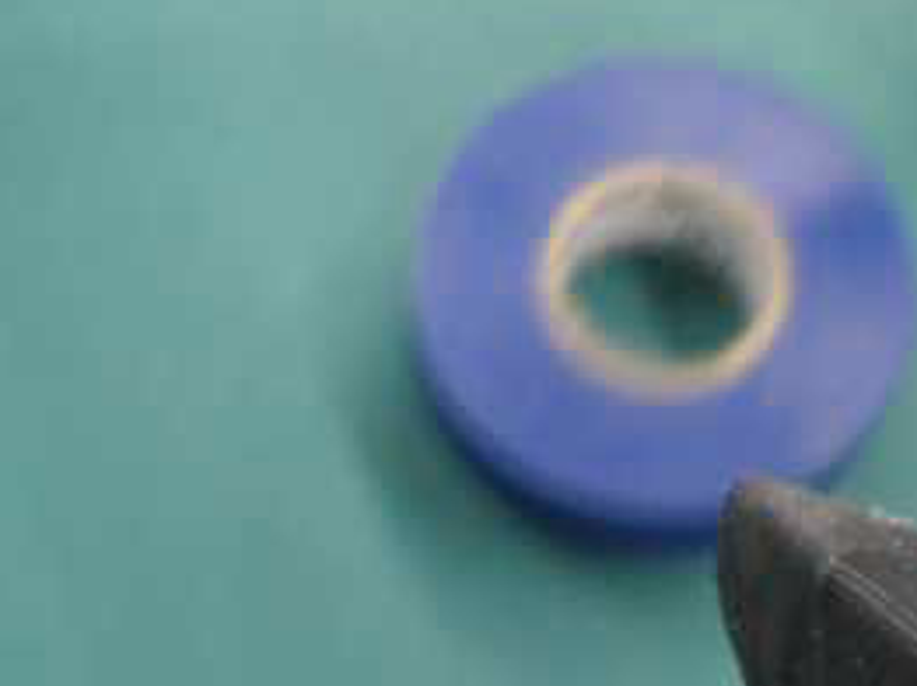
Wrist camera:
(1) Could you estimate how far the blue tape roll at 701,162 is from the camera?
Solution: It's roughly 34.3 cm from the lens.
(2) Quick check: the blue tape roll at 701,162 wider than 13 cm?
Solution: no
